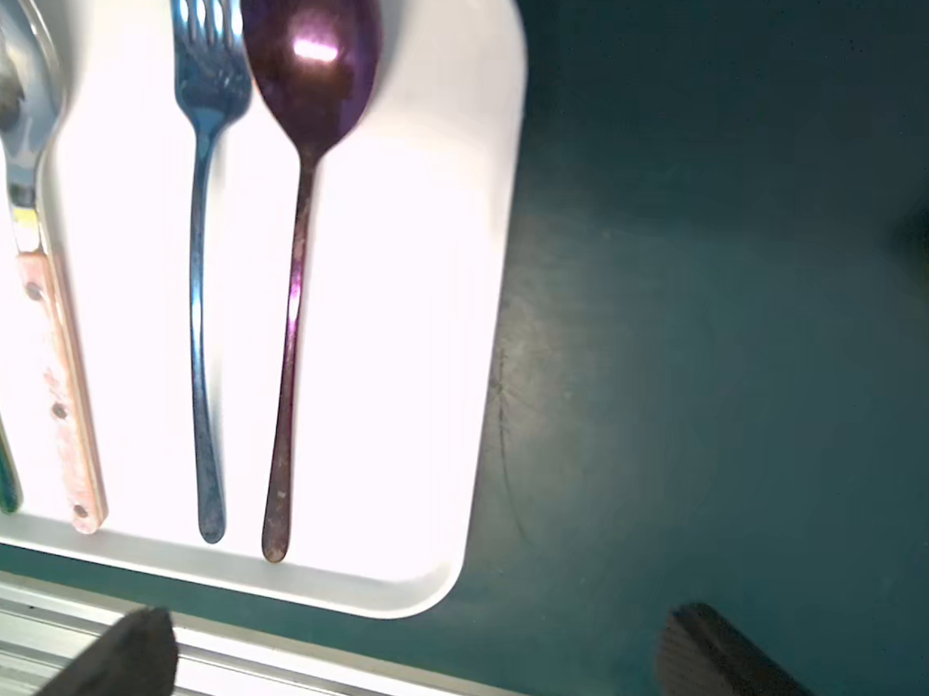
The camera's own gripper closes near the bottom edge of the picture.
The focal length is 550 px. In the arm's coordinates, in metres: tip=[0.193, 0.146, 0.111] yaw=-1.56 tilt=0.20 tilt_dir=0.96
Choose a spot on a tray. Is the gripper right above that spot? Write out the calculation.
Tray: at (414, 193)
Where the gripper would land: (466, 404)
Offset right in the image ≈ -0.019 m
Offset up in the image ≈ 0.064 m
Image right, in the arm's axes = (cos(yaw), sin(yaw)) = (cos(-1.56), sin(-1.56)) = (0.011, -1.000)
Image up, in the arm's axes = (-sin(yaw), cos(yaw)) = (1.000, 0.011)
Move = offset right × image right + offset up × image up = -0.019 × (0.011, -1.000) + 0.064 × (1.000, 0.011) = (0.064, 0.020) m
Target = tip + move = (0.193, 0.146) + (0.064, 0.020) = (0.257, 0.166) m
Length of the move = √(0.064² + 0.020²) = 0.067 m
Lined up (within 0.02 m)? 0.067 ≥ 0.02, so no
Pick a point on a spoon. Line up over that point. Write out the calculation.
Spoon: at (311, 2)
Where the gripper would land: (466, 404)
Offset right in the image ≈ -0.044 m
Offset up in the image ≈ 0.110 m
Image right, in the arm's axes = (cos(yaw), sin(yaw)) = (cos(-1.56), sin(-1.56)) = (0.011, -1.000)
Image up, in the arm's axes = (-sin(yaw), cos(yaw)) = (1.000, 0.011)
Move = offset right × image right + offset up × image up = -0.044 × (0.011, -1.000) + 0.110 × (1.000, 0.011) = (0.110, 0.045) m
Target = tip + move = (0.193, 0.146) + (0.110, 0.045) = (0.303, 0.191) m
Length of the move = √(0.110² + 0.045²) = 0.119 m
Lined up already (within 0.02 m)? 0.119 ≥ 0.02, so no
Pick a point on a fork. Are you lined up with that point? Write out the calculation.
Fork: at (214, 86)
Where the gripper would land: (466, 404)
Offset right in the image ≈ -0.080 m
Offset up in the image ≈ 0.093 m
Image right, in the arm's axes = (cos(yaw), sin(yaw)) = (cos(-1.56), sin(-1.56)) = (0.011, -1.000)
Image up, in the arm's axes = (-sin(yaw), cos(yaw)) = (1.000, 0.011)
Move = offset right × image right + offset up × image up = -0.080 × (0.011, -1.000) + 0.093 × (1.000, 0.011) = (0.092, 0.081) m
Target = tip + move = (0.193, 0.146) + (0.092, 0.081) = (0.285, 0.227) m
Length of the move = √(0.092² + 0.081²) = 0.123 m
Lined up (within 0.02 m)? 0.123 ≥ 0.02, so no
